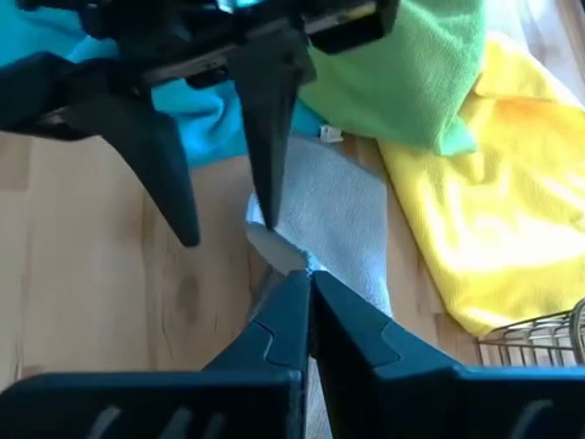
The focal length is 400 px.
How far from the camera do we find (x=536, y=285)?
0.361 m

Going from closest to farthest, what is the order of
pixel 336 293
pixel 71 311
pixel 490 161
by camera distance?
pixel 336 293
pixel 71 311
pixel 490 161

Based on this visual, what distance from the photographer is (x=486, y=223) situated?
14.44 inches

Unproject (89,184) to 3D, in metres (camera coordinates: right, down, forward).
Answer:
(-0.158, -0.027, 0.298)

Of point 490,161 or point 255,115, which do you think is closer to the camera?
point 255,115

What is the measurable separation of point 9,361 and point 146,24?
0.237m

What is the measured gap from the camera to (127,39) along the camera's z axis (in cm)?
16.7

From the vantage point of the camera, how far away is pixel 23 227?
278 mm

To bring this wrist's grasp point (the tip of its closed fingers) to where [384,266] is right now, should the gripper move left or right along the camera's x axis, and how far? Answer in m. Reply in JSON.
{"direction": "right", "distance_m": 0.071}

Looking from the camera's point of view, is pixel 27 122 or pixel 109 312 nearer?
pixel 27 122

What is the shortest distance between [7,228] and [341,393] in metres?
0.296

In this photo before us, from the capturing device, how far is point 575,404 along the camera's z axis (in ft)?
0.120

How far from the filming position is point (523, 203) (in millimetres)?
388

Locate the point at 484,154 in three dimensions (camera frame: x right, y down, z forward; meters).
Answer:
(0.187, -0.064, 0.395)

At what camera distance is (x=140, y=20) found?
0.535 ft

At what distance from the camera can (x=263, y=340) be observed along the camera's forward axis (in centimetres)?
6.7

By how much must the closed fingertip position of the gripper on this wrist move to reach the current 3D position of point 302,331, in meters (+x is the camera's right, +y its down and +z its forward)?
(-0.003, 0.001, -0.039)

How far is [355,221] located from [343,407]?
26.4 cm

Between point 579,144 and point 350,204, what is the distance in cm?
27.7

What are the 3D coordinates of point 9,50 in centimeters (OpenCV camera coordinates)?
(-23.2, -13.8, 30.9)

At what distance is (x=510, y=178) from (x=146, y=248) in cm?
34.2

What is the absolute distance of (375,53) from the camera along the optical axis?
0.334 m

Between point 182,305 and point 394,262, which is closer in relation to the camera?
point 182,305

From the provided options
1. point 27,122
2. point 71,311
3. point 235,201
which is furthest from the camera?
point 235,201

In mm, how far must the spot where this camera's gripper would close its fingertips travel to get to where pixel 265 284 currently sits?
205

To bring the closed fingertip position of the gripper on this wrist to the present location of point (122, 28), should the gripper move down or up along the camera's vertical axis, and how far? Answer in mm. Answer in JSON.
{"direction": "up", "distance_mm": 101}

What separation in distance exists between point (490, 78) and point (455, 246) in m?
0.172
